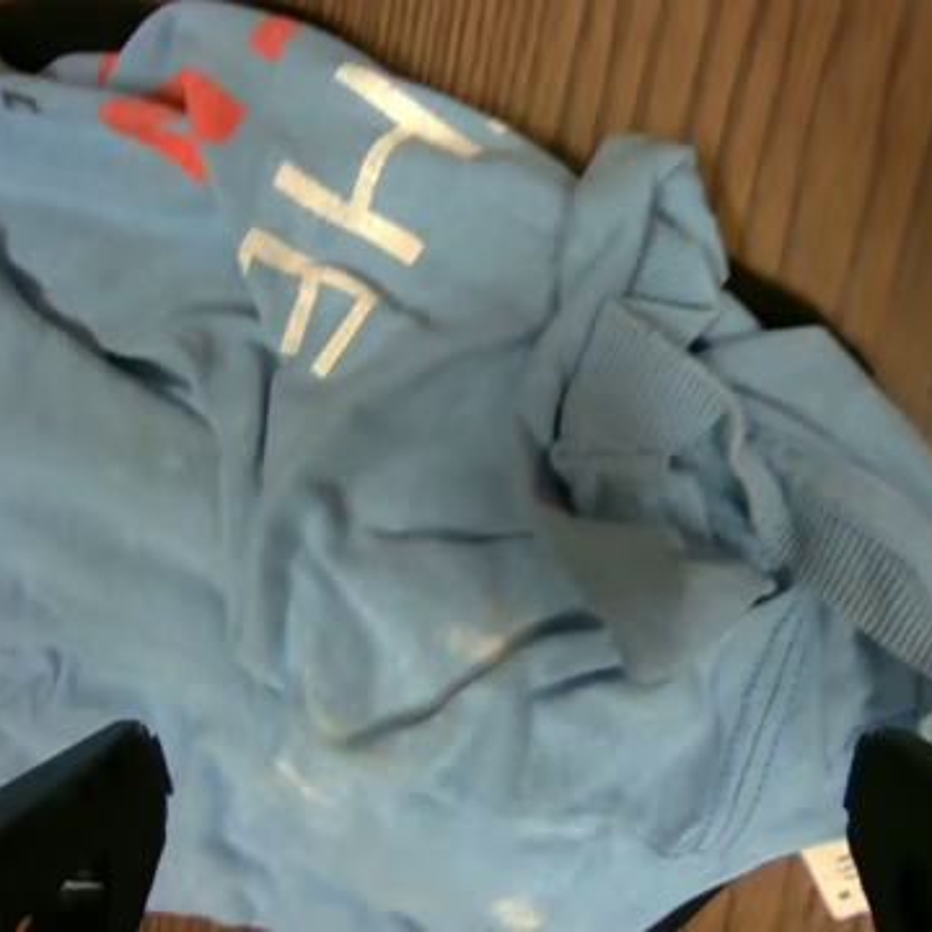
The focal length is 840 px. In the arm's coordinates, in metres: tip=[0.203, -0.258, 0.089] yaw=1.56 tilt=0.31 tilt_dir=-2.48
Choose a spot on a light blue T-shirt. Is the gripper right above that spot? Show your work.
Light blue T-shirt: at (257, 425)
Going straight down, the gripper lands at: (572, 592)
Offset right in the image ~ -0.064 m
Offset up in the image ~ 0.027 m
Image right, in the arm's axes = (cos(yaw), sin(yaw)) = (cos(1.56), sin(1.56)) = (0.011, 1.000)
Image up, in the arm's axes = (-sin(yaw), cos(yaw)) = (-1.000, 0.011)
Move = offset right * image right + offset up * image up = -0.064 * (0.011, 1.000) + 0.027 * (-1.000, 0.011) = (-0.028, -0.064) m
Goal = tip + move = (0.203, -0.258) + (-0.028, -0.064) = (0.175, -0.322) m
Distance to move = sqrt((-0.028)**2 + (-0.064)**2) = 0.070 m
Lined up (within 0.02 m)? 0.070 >= 0.02, so no
